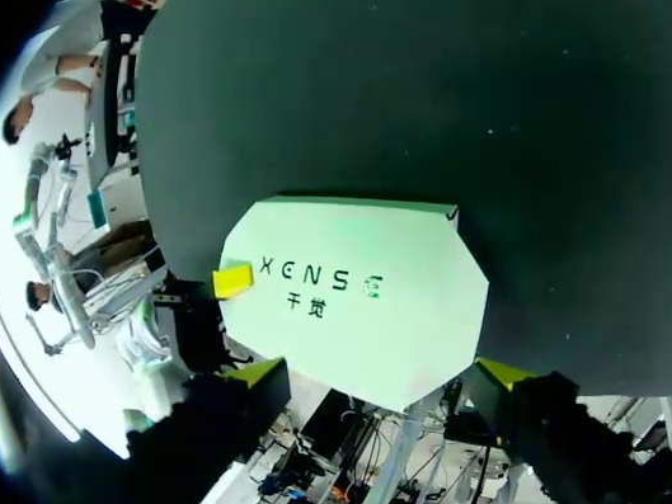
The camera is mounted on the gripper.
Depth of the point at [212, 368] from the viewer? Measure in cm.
28.6cm
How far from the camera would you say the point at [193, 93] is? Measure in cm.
32.4cm
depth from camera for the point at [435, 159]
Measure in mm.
197mm
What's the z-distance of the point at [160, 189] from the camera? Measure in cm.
49.0cm
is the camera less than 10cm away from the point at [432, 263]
no
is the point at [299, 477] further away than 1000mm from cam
yes
